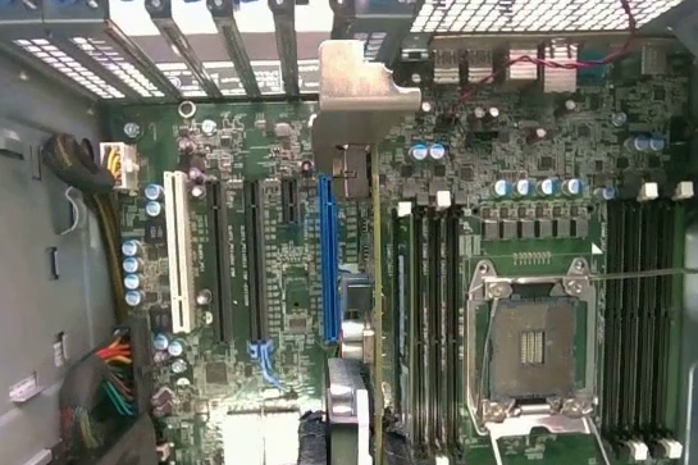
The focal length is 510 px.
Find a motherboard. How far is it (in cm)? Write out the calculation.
Location: (528, 205)
Opposite edges: (153, 340), (681, 293)
Apparent span = √((681 - 153)² + (340 - 293)²) = 530 px
Real span ≈ 30.4 cm
Depth = focal length · real span / apparent span = 510 · 30.4 / 530 = 29.3 cm
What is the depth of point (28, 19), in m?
0.16
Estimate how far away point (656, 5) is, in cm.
21.5
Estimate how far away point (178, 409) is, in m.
0.29
